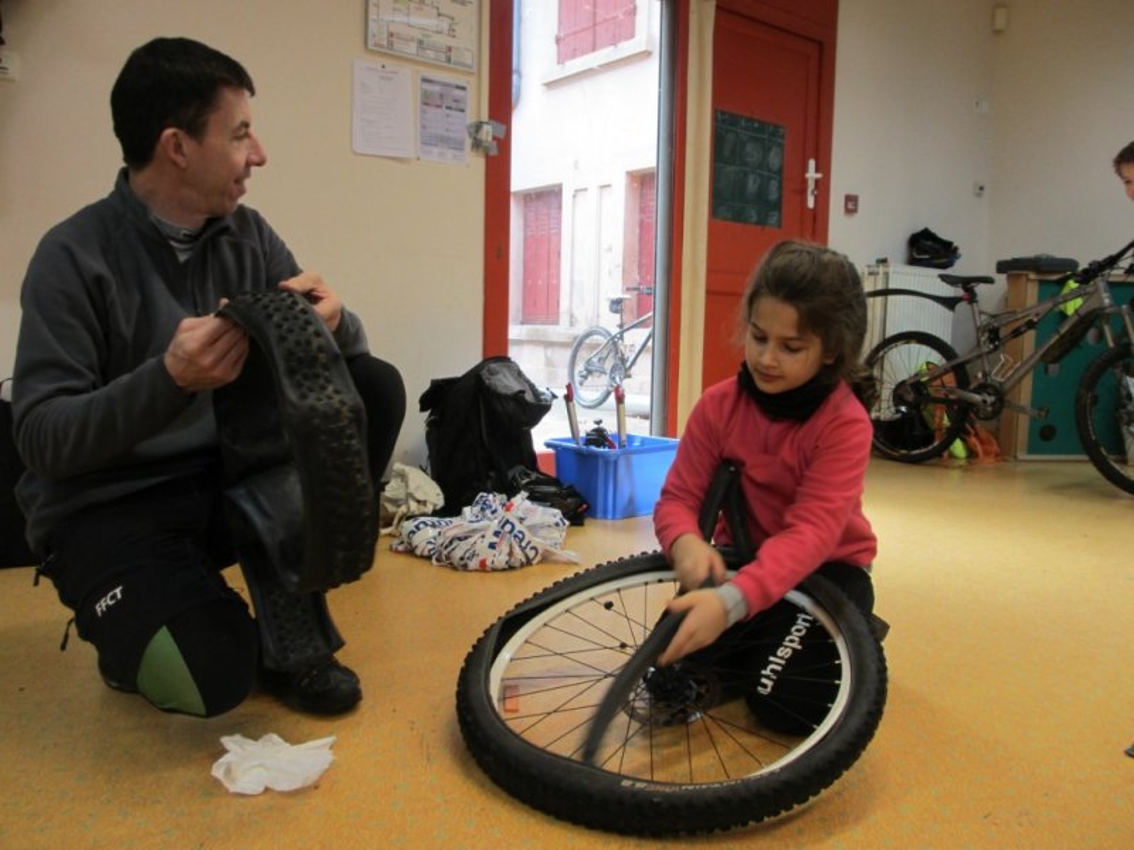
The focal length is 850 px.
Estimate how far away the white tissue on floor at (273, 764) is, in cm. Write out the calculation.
Edge pixels: (212, 764), (332, 764)
Actual size ≈ 14.7 cm
Size in the image = 332 - 212 = 120 px
Distance from the camera = focal length * actual size / size in the image = 850 * 14.7 / 120 = 104.1 cm
